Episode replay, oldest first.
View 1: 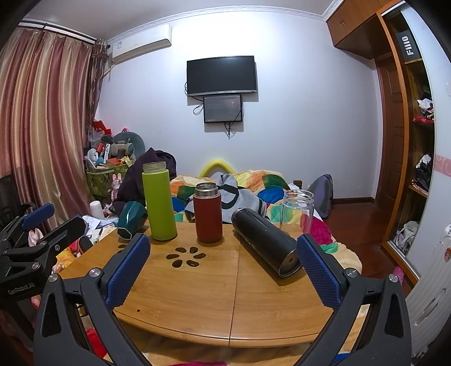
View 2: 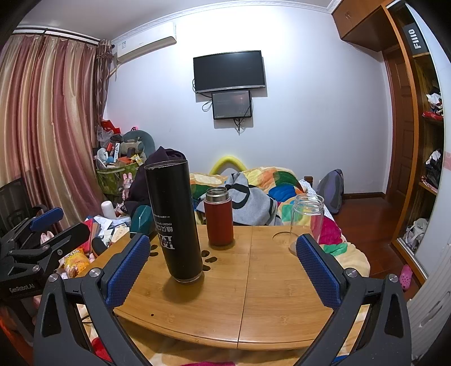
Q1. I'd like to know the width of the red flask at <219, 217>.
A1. 58mm

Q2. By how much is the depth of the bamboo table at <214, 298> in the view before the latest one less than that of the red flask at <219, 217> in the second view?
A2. 142mm

